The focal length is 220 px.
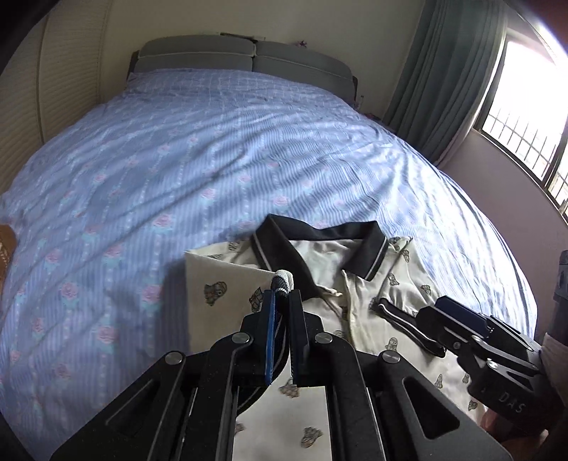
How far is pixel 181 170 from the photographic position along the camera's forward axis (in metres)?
0.306

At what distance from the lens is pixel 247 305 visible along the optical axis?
0.454ft

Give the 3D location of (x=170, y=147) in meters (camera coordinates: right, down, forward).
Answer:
(-0.210, -0.178, 0.350)

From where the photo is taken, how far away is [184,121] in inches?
17.75

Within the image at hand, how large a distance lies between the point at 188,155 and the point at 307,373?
380mm

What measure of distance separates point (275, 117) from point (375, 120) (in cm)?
191.9

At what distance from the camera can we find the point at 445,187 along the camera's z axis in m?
0.658

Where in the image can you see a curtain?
(451,71)

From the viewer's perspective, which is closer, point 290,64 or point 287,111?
point 287,111

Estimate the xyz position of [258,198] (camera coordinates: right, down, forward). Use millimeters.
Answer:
(-29, -57, 288)

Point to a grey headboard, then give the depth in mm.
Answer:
[245,57], 1159 mm

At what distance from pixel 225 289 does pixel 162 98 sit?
0.920 metres

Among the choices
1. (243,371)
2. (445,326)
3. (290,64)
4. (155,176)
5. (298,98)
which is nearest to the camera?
(243,371)

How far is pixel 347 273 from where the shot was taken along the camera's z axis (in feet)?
0.815

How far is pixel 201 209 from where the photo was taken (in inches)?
9.85

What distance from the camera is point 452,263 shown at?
0.335 meters

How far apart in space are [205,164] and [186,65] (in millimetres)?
1374

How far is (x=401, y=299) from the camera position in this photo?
0.773ft

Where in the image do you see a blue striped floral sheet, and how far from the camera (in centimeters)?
[220, 170], 32.2 centimeters

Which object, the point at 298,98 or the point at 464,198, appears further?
the point at 298,98
